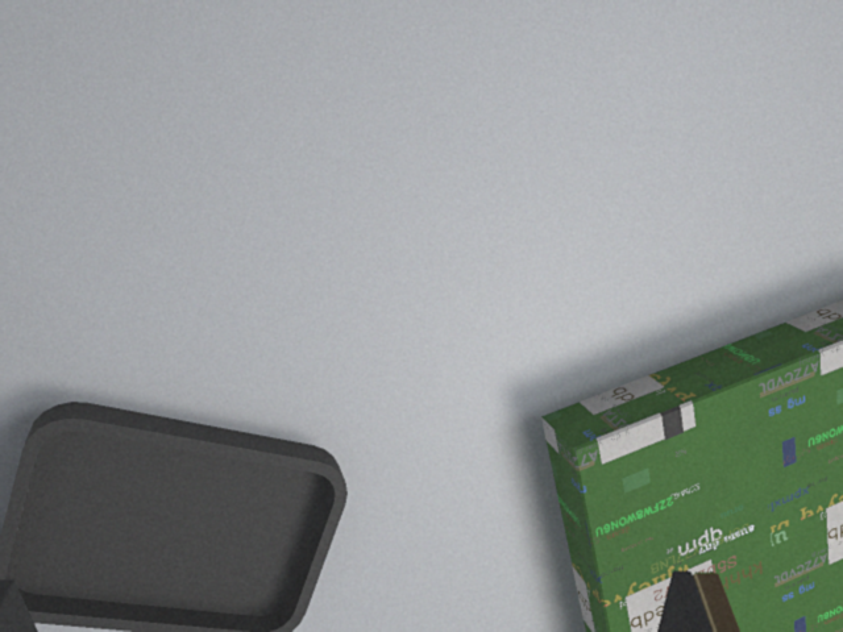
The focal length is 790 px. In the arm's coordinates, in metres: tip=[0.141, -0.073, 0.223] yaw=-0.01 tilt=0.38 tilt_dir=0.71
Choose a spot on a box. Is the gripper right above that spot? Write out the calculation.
Box: at (713, 482)
Spot straight below the gripper: (248, 293)
Gap right in the image ≈ 0.144 m
Gap up in the image ≈ -0.075 m
Image right, in the arm's axes = (cos(yaw), sin(yaw)) = (cos(-0.01), sin(-0.01)) = (1.000, -0.010)
Image up, in the arm's axes = (-sin(yaw), cos(yaw)) = (0.010, 1.000)
Move = gap right × image right + gap up × image up = 0.144 × (1.000, -0.010) + (-0.075) × (0.010, 1.000) = (0.143, -0.076) m
New position = tip + move = (0.141, -0.073) + (0.143, -0.076) = (0.284, -0.149) m
Length of the move = √(0.143² + (-0.076)²) = 0.162 m
Lined up (within 0.02 m)? 0.162 ≥ 0.02, so no
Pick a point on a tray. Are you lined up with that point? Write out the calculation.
Tray: at (166, 523)
Spot straight below the gripper: (248, 293)
Gap right in the image ≈ -0.030 m
Gap up in the image ≈ -0.066 m
Image right, in the arm's axes = (cos(yaw), sin(yaw)) = (cos(-0.01), sin(-0.01)) = (1.000, -0.010)
Image up, in the arm's axes = (-sin(yaw), cos(yaw)) = (0.010, 1.000)
Move = gap right × image right + gap up × image up = -0.030 × (1.000, -0.010) + (-0.066) × (0.010, 1.000) = (-0.031, -0.066) m
New position = tip + move = (0.141, -0.073) + (-0.031, -0.066) = (0.110, -0.139) m
Length of the move = √((-0.031)² + (-0.066)²) = 0.073 m
Lined up (within 0.02 m)? 0.073 ≥ 0.02, so no
